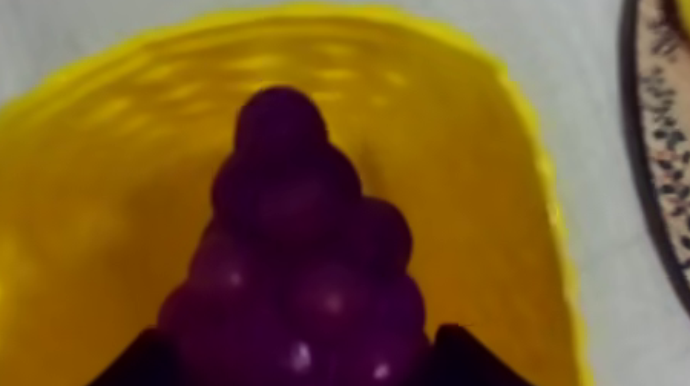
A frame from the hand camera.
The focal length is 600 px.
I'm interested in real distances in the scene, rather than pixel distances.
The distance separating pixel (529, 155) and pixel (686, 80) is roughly 168 millimetres.
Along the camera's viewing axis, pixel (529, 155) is 154 millimetres out.
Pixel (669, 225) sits 255 millimetres from the camera.
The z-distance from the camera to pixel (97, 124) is 191 millimetres.
